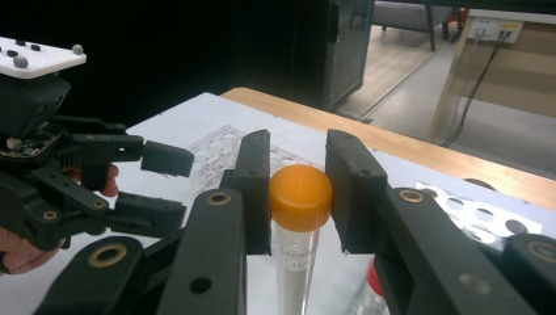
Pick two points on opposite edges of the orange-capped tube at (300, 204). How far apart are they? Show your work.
True span ~ 2.2 cm
Edges: (300, 164), (300, 231)
Span in the image = 231 - 164 = 67 px
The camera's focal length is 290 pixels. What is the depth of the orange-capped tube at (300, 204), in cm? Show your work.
Distance from the camera = focal length * true span / span in the image = 290 * 2.2 / 67 = 9.5 cm
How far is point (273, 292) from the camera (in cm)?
27.9
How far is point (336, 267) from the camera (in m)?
0.299
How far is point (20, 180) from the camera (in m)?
0.156
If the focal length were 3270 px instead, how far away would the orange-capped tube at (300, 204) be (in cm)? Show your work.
Distance from the camera = focal length * true span / span in the image = 3270 * 2.2 / 67 = 107.4 cm
